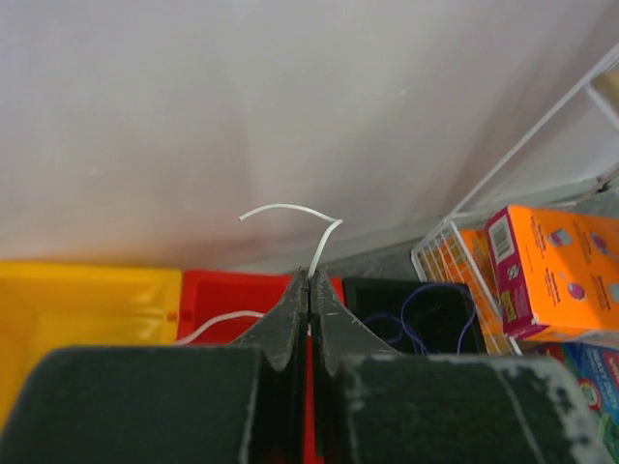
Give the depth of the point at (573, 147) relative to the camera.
47.7 centimeters
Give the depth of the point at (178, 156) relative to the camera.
22.4 centimeters
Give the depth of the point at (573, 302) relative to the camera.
28.3 centimeters
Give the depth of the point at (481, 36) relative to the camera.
23.8 centimeters
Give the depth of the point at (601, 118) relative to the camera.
43.7 centimeters
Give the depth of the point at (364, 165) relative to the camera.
31.9 centimeters
